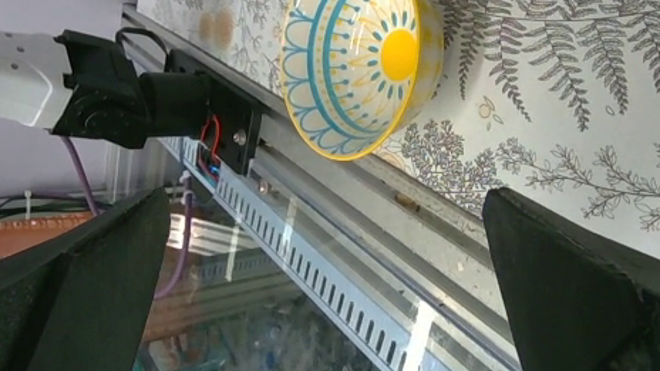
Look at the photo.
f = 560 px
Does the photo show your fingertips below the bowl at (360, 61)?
yes

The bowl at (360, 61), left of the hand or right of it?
right

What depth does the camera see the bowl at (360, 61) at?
361 mm

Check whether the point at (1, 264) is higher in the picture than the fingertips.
no

